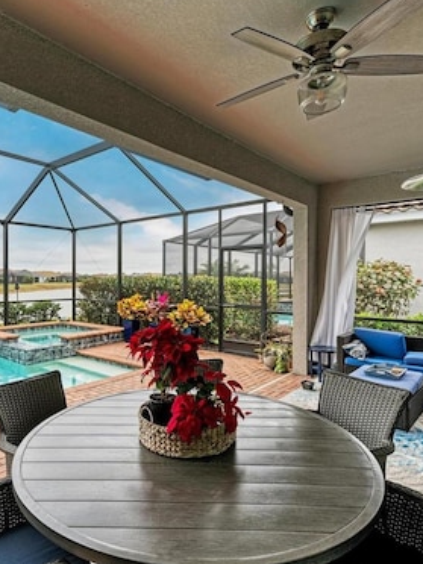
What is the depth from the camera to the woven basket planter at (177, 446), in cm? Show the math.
Edges: (138, 435), (234, 443)
True span parallel to the image plane ≈ 38.2 cm
Span in pixels = sqrt((234 - 138)^2 + (443 - 435)^2) = 96 px
Focal length ≈ 380 px
Depth = focal length * true span / span in pixels = 380 * 38.2 / 96 = 151.2 cm
